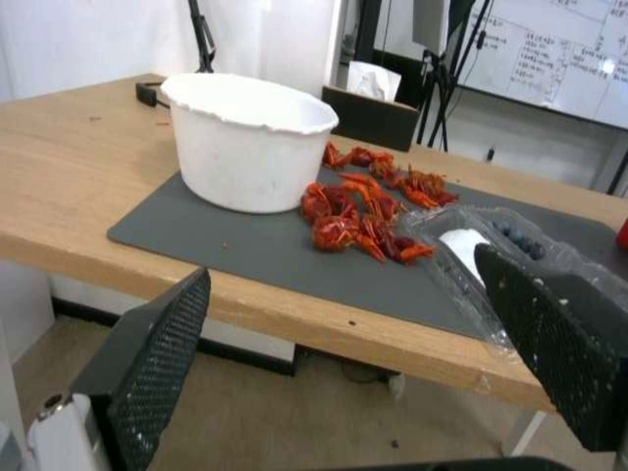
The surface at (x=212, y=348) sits 4.0 ft from the camera.
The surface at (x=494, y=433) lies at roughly 4.0 ft from the camera.
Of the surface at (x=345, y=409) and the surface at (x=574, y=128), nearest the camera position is the surface at (x=345, y=409).
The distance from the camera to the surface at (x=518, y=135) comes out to 9.2 ft.
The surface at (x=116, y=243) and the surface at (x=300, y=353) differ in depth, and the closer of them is the surface at (x=116, y=243).
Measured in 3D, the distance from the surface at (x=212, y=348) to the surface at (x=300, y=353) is 1.1 ft.
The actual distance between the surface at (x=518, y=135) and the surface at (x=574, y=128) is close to 1.5 ft.
